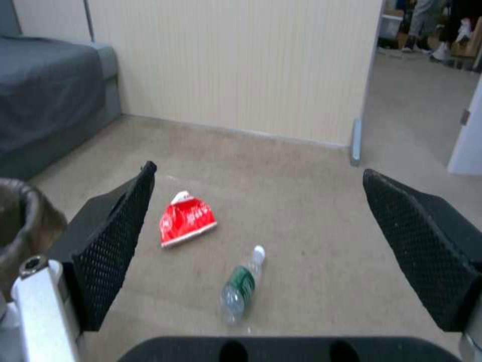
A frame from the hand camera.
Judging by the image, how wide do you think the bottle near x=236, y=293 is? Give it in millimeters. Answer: 58 millimeters.
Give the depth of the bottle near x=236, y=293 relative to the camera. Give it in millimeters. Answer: 513 millimeters.
